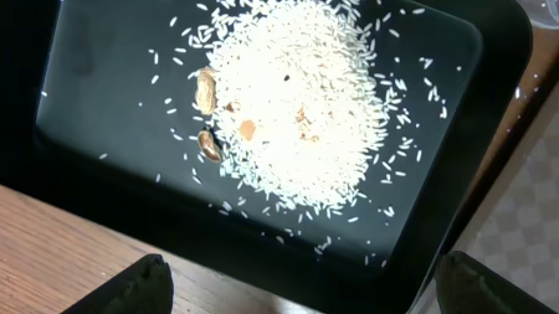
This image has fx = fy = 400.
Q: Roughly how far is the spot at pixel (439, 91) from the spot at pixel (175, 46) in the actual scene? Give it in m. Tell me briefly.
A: approx 0.16 m
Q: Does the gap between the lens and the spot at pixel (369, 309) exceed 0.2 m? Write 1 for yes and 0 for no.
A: 1
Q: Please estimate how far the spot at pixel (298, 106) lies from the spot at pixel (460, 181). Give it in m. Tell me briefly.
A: Somewhere around 0.10 m.
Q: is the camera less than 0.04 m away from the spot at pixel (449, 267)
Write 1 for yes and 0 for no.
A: 0
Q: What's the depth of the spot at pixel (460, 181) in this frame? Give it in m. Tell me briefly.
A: 0.21 m, roughly.
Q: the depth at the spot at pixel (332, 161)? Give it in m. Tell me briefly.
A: Roughly 0.25 m from the viewpoint.
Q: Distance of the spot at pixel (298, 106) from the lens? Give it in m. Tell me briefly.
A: It's about 0.24 m away.
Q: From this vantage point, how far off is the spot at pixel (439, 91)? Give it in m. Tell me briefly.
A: I'd estimate 0.23 m.
